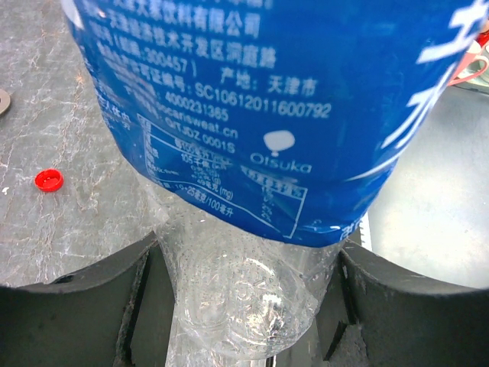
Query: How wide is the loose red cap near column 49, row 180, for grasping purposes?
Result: Approx. 33 mm.
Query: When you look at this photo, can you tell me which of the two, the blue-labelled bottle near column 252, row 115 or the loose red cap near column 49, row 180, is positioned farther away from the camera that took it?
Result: The loose red cap.
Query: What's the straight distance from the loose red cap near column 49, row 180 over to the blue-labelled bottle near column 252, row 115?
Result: Approx. 426 mm.
